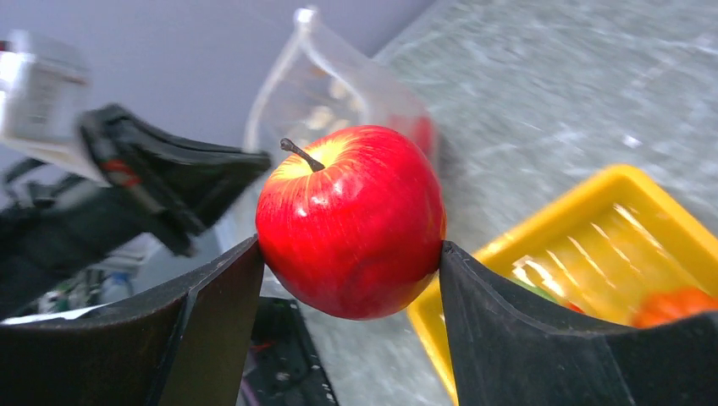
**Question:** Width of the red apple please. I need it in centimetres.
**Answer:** 7.0 cm

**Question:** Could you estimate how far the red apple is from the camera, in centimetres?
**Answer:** 12.3 cm

